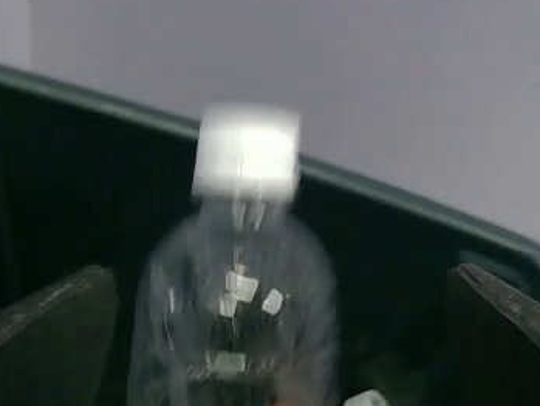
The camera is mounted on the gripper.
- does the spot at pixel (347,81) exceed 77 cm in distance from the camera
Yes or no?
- no
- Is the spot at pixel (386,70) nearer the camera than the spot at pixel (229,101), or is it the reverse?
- It's the spot at pixel (386,70).
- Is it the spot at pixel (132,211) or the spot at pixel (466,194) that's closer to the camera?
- Should be the spot at pixel (132,211).
